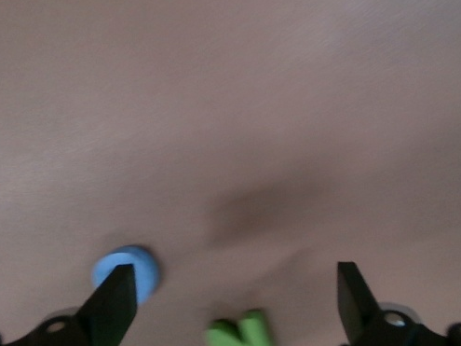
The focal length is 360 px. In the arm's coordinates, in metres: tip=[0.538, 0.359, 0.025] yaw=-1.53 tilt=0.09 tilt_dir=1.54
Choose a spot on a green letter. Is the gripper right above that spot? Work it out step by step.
Green letter: pixel (246, 342)
Going straight down, the gripper lands at: (244, 244)
Gap right in the picture ≈ 0.001 m
Gap up in the picture ≈ -0.053 m
Picture right, in the arm's axes = (cos(yaw), sin(yaw)) = (cos(-1.53), sin(-1.53)) = (0.041, -0.999)
Picture up, in the arm's axes = (-sin(yaw), cos(yaw)) = (0.999, 0.041)
Move = gap right · picture right + gap up · picture up = 0.001 · (0.041, -0.999) + (-0.053) · (0.999, 0.041) = (-0.053, -0.003) m
Target = tip + move = (0.538, 0.359) + (-0.053, -0.003) = (0.485, 0.356) m
Length of the move = √((-0.053)² + (-0.003)²) = 0.053 m
Lined up (within 0.02 m)? 0.053 ≥ 0.02, so no
